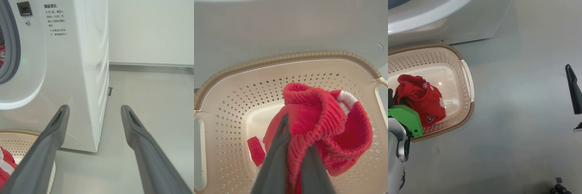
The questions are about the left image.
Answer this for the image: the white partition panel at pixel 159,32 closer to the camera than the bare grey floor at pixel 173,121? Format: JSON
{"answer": false}
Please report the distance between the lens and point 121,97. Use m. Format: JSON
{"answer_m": 0.706}
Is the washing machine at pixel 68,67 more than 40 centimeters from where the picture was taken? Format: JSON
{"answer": false}
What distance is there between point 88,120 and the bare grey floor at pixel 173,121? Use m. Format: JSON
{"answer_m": 0.421}
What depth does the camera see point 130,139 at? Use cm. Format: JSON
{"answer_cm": 8.5}
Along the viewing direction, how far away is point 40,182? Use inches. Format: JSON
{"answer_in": 2.1}
